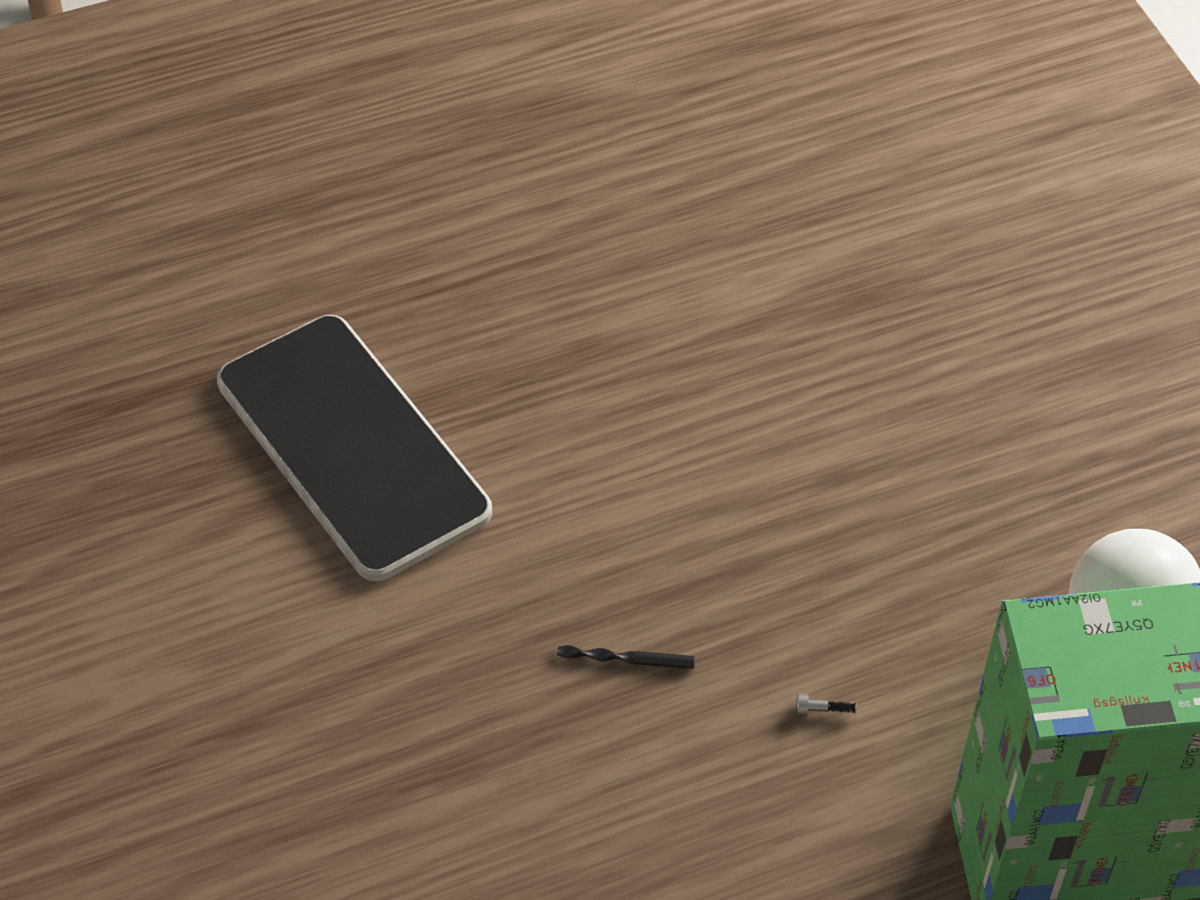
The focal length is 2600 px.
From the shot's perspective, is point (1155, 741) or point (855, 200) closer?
point (1155, 741)

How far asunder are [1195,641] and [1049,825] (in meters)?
0.091

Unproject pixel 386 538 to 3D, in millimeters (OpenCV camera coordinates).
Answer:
(-95, 39, 1158)

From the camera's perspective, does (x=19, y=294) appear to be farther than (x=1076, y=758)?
Yes

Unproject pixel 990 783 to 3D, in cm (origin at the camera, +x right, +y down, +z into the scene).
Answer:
(15.2, 12.9, 101.1)

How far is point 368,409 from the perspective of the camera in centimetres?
120.1

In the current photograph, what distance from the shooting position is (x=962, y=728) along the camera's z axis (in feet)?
3.653

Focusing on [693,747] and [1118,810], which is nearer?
[1118,810]

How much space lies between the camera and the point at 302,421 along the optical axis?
3.924 feet

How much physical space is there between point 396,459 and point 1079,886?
36.3cm

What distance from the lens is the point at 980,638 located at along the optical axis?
1.141 meters

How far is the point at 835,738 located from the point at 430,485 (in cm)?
21.7

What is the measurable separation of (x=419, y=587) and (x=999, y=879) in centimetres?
29.2

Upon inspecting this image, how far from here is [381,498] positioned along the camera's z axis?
1.171 metres

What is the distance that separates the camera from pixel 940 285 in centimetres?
126.2

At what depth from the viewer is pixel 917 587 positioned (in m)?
1.156

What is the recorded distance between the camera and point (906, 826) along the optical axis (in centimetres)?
108.5
